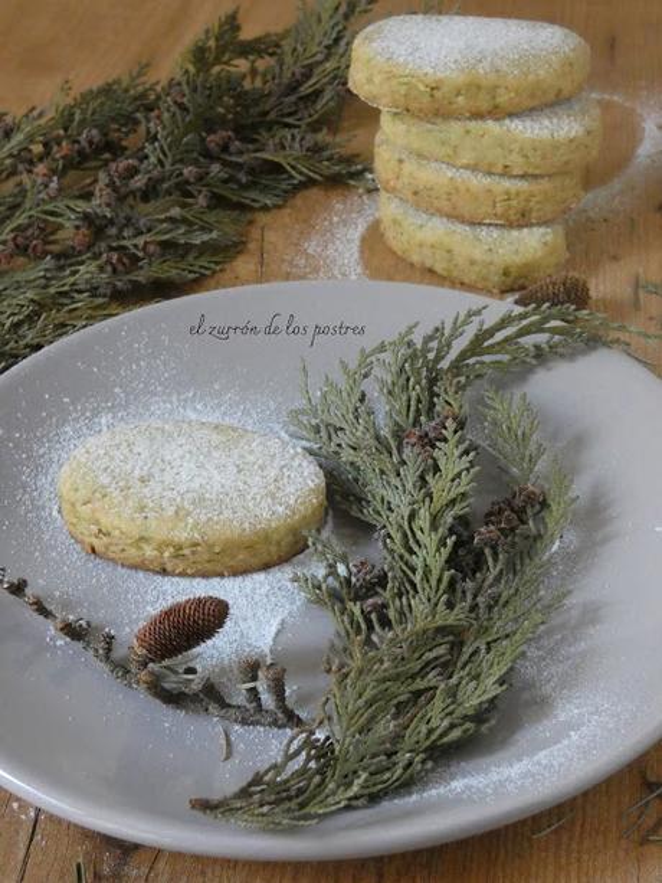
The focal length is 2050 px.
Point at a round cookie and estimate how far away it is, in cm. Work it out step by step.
Position in the image: (190, 497)
Edges: (58, 489), (323, 503)
Size in the image = sqrt((323 - 58)^2 + (503 - 489)^2) = 265 px
Real size ≈ 6.4 cm
Distance = focal length * real size / size in the image = 2050 * 6.4 / 265 = 49.5 cm
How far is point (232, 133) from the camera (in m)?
0.706
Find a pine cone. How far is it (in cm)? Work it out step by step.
Position in the image: (180, 627)
Edges: (134, 650), (226, 604)
Size in the image = sqrt((226 - 134)^2 + (650 - 604)^2) = 103 px
Real size ≈ 2.3 cm
Distance = focal length * real size / size in the image = 2050 * 2.3 / 103 = 45.8 cm
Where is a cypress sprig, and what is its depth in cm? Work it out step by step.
Position in the image: (429, 559)
Edges: (313, 823), (498, 317)
Size in the image = sqrt((498 - 313)^2 + (823 - 317)^2) = 539 px
Real size ≈ 12.3 cm
Distance = focal length * real size / size in the image = 2050 * 12.3 / 539 = 46.8 cm
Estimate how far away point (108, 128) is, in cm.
71.3
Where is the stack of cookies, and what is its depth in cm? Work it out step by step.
Position in the image: (477, 141)
Edges: (451, 18), (508, 288)
Size in the image = sqrt((508 - 451)^2 + (288 - 18)^2) = 276 px
Real size ≈ 8.4 cm
Distance = focal length * real size / size in the image = 2050 * 8.4 / 276 = 62.4 cm
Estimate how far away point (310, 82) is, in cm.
74.3
